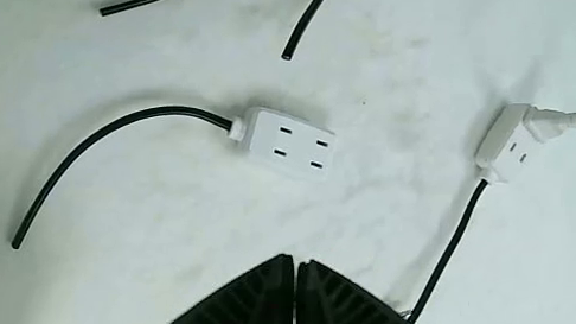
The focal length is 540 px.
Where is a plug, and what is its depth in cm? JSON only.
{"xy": [283, 141], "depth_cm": 26.9}
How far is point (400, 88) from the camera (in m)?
0.314
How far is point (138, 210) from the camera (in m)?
0.263
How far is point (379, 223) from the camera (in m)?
0.325
